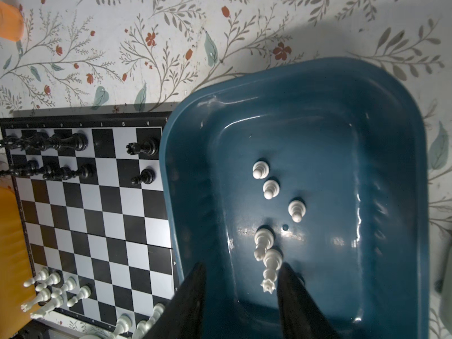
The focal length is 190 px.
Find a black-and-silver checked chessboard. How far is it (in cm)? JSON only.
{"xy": [96, 225], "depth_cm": 24.3}
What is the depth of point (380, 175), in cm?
13.7
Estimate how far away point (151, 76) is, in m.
0.207
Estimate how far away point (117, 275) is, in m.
0.247
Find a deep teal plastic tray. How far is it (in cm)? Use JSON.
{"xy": [326, 117], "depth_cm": 16.3}
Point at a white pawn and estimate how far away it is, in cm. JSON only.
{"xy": [41, 276], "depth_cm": 28.1}
